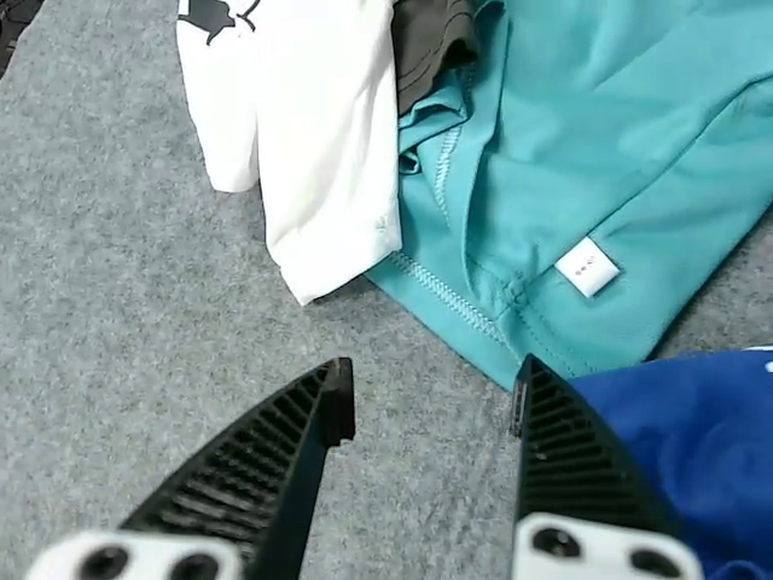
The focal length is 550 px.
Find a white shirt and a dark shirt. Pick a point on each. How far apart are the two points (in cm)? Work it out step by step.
White shirt: pixel (301, 120), depth ≈ 25.0 cm
Dark shirt: pixel (429, 35), depth ≈ 23.6 cm
Gap in the image plane ≈ 6.5 cm
Depth gap = 25.0 - 23.6 = 1.4 cm
Straight-line distance = √(gap in the image plane² + depth gap²) = √(6.5² + 1.4²) = 6.6 cm
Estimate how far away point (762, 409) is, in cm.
16.7
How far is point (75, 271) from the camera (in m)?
0.318
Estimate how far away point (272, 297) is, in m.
0.257
